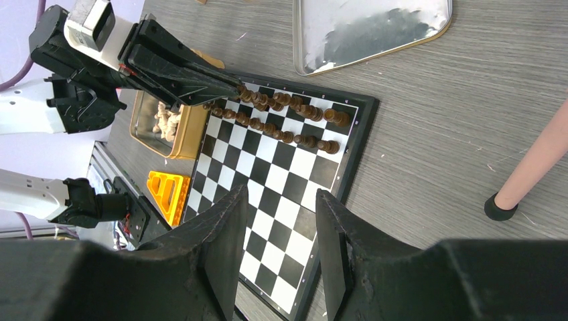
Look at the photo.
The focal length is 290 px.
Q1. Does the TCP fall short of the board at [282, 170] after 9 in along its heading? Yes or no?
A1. no

